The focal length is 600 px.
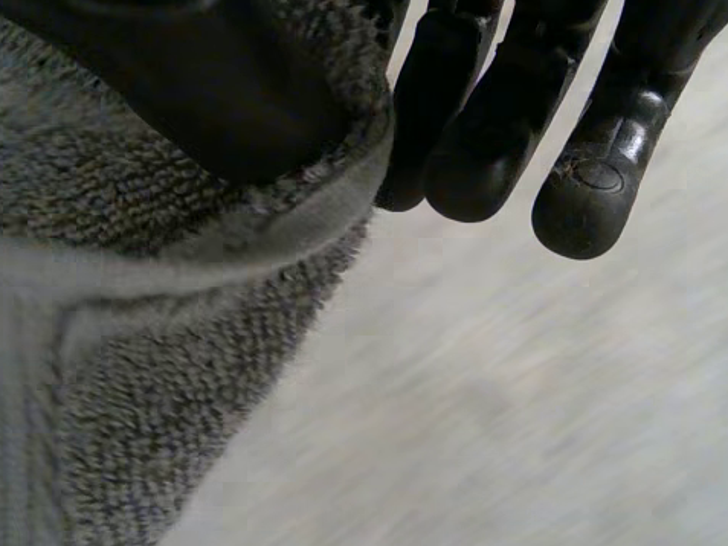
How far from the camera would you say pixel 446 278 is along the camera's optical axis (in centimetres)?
54.5

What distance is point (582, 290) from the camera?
547 mm

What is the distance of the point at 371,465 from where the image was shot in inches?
19.73

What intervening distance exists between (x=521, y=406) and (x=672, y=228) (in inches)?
9.00

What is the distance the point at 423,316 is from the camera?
0.535m

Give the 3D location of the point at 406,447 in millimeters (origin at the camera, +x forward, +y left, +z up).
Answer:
(507, -36, -147)

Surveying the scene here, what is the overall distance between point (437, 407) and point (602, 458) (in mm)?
149

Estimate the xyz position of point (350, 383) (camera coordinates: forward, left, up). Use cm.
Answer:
(51.6, 1.1, -9.4)

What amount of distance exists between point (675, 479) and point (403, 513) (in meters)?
0.236

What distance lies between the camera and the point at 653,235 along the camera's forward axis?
0.561 meters

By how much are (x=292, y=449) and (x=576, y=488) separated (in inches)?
9.51

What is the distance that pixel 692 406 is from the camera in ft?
1.712

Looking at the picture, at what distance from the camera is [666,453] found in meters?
0.512

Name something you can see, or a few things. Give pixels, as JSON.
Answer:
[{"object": "towel", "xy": [87, 401]}]

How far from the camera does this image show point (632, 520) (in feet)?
1.639
